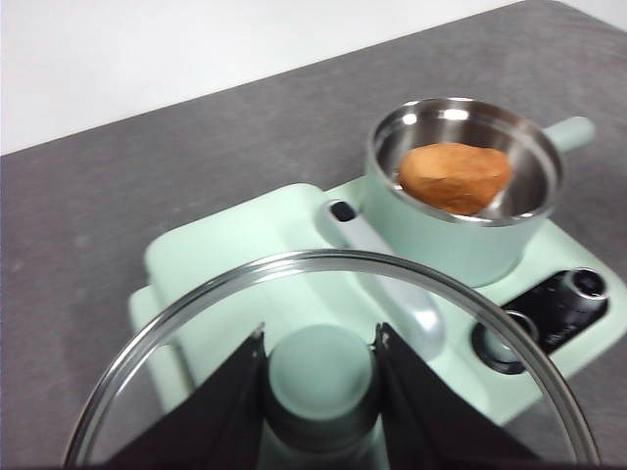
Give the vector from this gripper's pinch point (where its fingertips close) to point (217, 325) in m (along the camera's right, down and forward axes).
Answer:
(-0.075, 0.035, 0.196)

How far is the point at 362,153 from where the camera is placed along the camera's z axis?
0.583m

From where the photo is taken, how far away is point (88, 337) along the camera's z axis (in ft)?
1.338

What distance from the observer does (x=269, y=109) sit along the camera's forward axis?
64.4 cm

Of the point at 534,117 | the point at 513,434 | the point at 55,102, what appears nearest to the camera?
the point at 513,434

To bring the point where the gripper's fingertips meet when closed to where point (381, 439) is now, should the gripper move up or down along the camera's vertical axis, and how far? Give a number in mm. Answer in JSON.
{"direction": "down", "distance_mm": 23}

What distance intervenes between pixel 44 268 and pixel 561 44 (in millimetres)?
862

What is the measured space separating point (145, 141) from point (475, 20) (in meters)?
0.643

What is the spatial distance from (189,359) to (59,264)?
239 mm

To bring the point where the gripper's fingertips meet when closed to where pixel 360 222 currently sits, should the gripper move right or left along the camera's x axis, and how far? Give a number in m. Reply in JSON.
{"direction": "right", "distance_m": 0.029}

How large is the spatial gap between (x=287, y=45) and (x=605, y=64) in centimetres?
53.0

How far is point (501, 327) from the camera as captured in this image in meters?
0.164

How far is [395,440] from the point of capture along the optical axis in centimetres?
9.7

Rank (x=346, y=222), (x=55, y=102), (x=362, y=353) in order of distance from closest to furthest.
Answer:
(x=362, y=353)
(x=346, y=222)
(x=55, y=102)

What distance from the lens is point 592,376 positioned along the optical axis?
0.390 metres

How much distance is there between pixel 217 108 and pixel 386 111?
0.806 feet

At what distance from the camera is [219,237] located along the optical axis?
37.5 centimetres

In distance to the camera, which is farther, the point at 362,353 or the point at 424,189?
the point at 424,189

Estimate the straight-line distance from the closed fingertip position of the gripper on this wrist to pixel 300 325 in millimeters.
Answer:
200

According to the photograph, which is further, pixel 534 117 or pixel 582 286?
pixel 534 117

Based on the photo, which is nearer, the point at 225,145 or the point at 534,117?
the point at 225,145

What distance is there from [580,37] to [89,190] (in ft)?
2.777

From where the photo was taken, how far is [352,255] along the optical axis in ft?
0.607

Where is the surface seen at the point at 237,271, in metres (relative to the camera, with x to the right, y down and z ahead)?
(-0.033, 0.014, 0.177)

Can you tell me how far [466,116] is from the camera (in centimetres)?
41.7

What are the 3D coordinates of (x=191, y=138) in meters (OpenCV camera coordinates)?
(-0.173, -0.130, 0.599)

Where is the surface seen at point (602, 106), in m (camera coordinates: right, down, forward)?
(0.418, -0.193, 0.664)
